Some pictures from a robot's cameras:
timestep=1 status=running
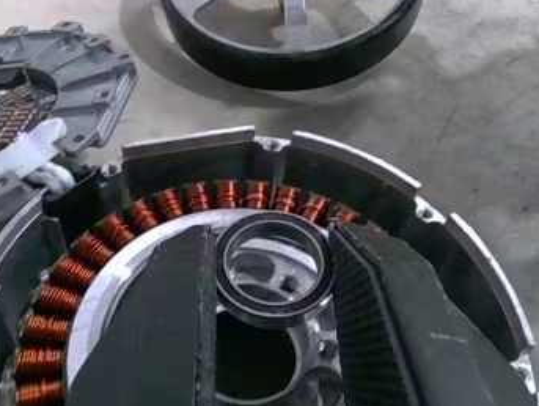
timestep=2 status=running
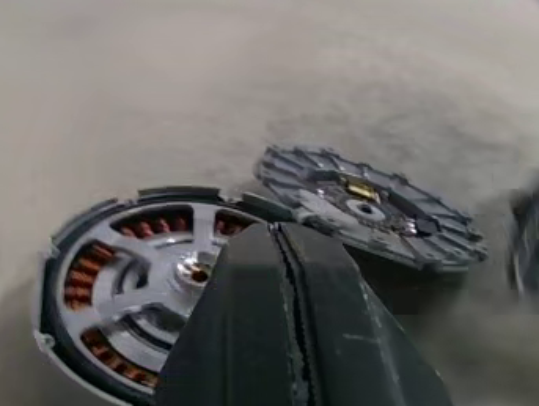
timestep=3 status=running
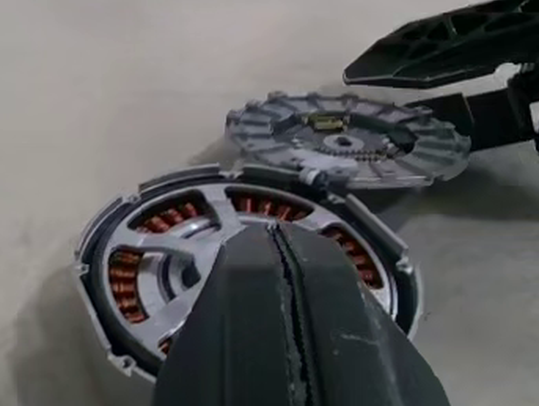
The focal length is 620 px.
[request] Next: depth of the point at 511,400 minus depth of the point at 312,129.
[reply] approximately -7.3 cm
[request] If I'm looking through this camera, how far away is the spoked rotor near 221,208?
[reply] approximately 18.6 cm
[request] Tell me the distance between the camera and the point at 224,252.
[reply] approximately 8.6 cm
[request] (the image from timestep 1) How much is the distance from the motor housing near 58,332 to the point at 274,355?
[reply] approximately 4.0 cm
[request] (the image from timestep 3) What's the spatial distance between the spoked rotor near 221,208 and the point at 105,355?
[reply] approximately 5.7 cm
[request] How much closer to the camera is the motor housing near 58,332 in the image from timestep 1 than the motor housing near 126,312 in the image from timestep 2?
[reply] 4.3 cm
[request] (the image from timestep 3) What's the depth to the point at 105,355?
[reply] approximately 15.1 cm
